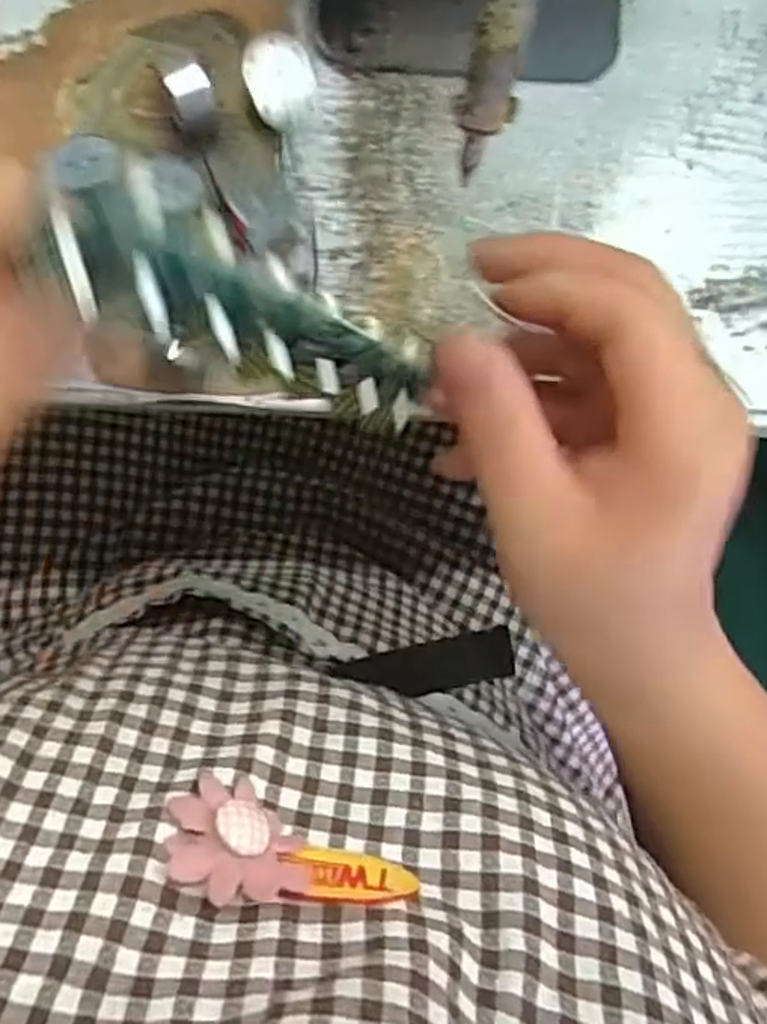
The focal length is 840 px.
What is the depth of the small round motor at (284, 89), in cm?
27.9
